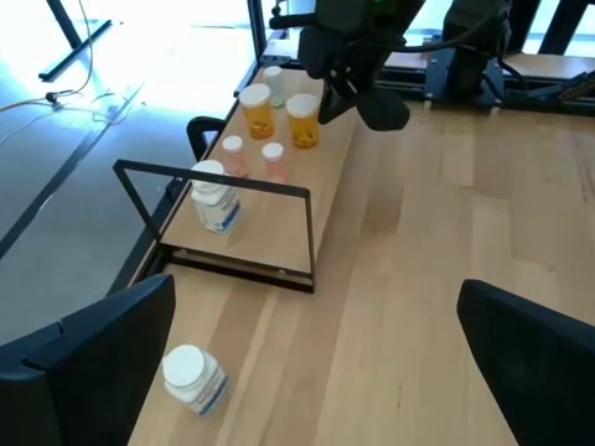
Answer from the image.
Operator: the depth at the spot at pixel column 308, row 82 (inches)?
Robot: 27.1 in
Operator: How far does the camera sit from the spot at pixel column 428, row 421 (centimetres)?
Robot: 39.7 cm
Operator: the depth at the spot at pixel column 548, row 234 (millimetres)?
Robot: 523 mm
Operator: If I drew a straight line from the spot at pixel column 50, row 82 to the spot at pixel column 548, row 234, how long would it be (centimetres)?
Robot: 275.4 cm
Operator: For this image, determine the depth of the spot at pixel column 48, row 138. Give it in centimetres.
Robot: 204.5 cm
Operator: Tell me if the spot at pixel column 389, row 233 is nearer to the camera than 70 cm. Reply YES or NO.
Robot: YES
